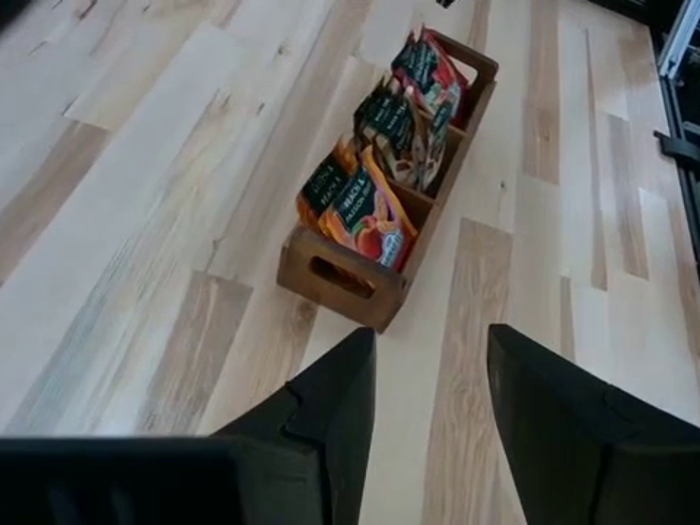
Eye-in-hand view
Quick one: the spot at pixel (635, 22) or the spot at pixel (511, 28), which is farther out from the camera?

The spot at pixel (635, 22) is the farther one.

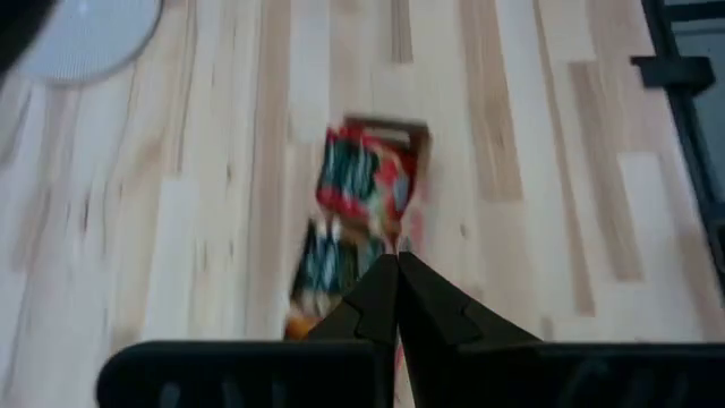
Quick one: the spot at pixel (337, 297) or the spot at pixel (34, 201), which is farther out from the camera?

The spot at pixel (34, 201) is the farther one.

